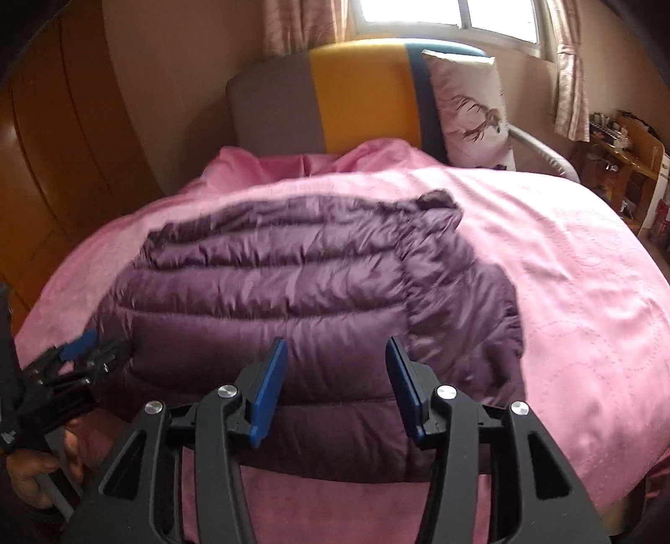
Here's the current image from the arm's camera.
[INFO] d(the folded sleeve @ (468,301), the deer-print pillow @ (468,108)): 92 cm
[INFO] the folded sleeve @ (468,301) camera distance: 16 cm
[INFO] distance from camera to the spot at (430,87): 74 cm
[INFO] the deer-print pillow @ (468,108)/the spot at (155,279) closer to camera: the spot at (155,279)
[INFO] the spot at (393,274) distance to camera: 18 cm
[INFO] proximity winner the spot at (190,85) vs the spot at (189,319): the spot at (189,319)
